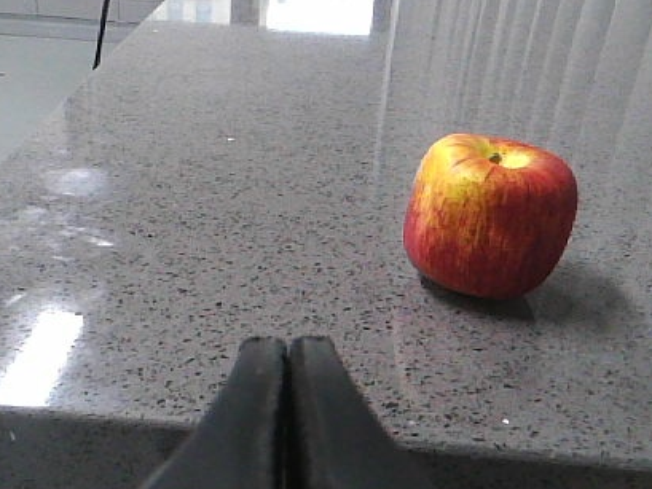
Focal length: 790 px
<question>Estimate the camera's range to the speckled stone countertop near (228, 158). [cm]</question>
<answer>48.5 cm.</answer>
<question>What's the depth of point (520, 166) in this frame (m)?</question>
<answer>0.336 m.</answer>
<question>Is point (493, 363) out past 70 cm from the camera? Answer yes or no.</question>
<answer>No.</answer>
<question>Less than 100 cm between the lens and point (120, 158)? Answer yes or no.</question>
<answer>Yes.</answer>
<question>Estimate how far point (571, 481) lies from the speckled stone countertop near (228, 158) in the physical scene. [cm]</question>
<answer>28.5 cm.</answer>
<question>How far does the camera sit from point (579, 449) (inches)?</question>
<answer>11.0 in.</answer>
